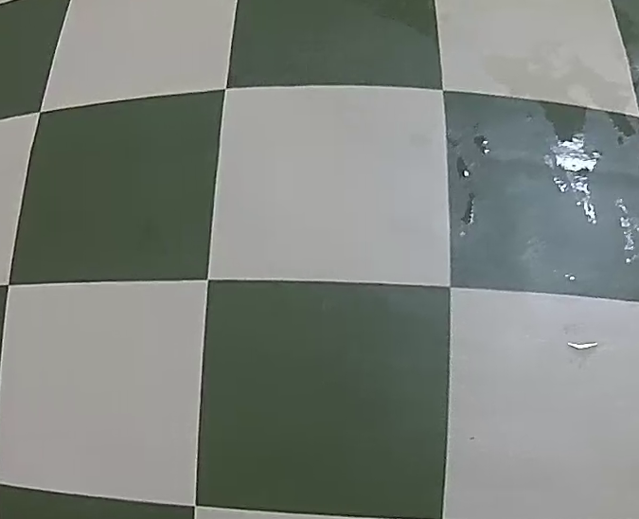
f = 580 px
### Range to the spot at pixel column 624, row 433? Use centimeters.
About 17.5 centimeters

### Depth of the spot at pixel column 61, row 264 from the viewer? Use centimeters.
About 20.7 centimeters

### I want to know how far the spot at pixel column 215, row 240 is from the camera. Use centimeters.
About 20.4 centimeters

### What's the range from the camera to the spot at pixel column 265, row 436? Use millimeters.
About 184 millimeters

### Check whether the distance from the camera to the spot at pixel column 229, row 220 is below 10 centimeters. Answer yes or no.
No

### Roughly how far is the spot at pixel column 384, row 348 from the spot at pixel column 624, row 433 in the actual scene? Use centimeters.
About 9.1 centimeters

